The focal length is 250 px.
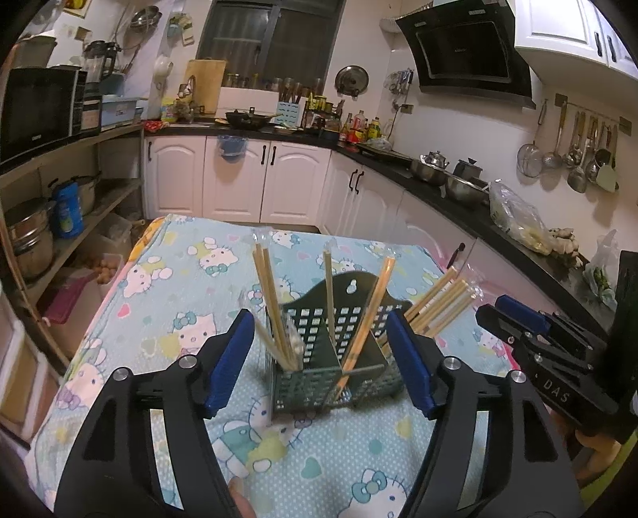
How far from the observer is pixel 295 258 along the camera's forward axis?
1.783ft

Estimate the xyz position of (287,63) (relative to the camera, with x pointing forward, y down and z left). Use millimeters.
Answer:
(1599, -1656, 269)

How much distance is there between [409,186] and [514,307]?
0.777 metres

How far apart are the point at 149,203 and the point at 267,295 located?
160.6 centimetres

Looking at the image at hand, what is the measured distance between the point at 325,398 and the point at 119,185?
61.85 inches

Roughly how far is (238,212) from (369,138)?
116.6 centimetres

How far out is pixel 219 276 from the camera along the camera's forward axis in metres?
0.434

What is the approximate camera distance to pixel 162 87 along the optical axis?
127.0cm

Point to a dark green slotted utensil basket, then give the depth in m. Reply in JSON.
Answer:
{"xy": [331, 359], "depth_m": 0.231}

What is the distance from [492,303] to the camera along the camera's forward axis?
1.742 feet

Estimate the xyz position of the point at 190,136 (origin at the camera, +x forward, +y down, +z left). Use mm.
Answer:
(1214, -736, 779)

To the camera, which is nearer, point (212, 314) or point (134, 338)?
point (134, 338)

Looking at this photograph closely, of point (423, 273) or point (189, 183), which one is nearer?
point (423, 273)

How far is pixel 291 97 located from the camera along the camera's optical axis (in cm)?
172.6

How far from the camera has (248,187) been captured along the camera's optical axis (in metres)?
1.528

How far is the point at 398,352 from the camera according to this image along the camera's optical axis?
10.3 cm

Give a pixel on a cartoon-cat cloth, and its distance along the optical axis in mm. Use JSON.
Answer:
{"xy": [179, 279], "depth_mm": 399}

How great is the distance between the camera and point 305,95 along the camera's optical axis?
5.724 feet

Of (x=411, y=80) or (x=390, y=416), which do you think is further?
(x=411, y=80)
